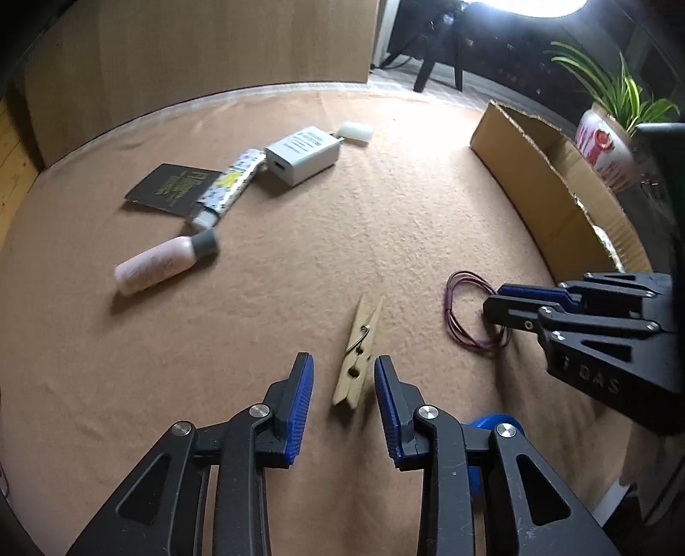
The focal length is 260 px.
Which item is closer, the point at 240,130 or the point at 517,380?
the point at 517,380

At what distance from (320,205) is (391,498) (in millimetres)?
183

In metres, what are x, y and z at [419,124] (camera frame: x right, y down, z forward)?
(0.085, -0.188, 0.245)

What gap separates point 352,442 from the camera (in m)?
0.115

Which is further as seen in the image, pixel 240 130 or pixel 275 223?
pixel 240 130

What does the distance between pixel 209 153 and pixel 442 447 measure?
9.92 inches

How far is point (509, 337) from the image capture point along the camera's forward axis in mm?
150

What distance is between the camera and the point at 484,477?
5.7 cm

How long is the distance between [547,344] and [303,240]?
0.144 m

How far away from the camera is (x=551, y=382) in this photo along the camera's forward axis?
13.9cm

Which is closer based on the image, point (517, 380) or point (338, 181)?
point (517, 380)

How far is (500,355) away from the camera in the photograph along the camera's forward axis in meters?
0.143

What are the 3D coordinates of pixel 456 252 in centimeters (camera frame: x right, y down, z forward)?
(7.9, -2.7, 17.1)

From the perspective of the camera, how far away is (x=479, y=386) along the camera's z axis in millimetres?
134

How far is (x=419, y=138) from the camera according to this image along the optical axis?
230 millimetres

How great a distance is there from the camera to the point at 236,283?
142mm

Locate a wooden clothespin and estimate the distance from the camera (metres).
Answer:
[358, 352], 0.134 metres
